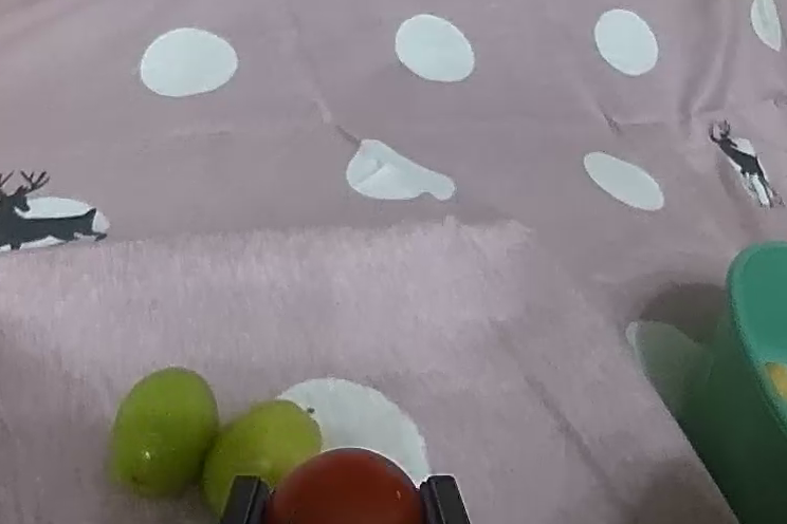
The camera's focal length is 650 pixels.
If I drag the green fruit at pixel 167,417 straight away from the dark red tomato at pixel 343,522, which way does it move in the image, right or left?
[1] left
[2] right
1
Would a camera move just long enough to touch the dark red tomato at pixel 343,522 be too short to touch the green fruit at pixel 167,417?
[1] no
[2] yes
2
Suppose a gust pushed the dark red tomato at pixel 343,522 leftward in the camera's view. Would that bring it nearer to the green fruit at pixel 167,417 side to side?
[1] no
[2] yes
2
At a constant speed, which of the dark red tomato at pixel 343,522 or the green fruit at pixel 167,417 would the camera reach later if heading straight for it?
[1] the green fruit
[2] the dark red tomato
1
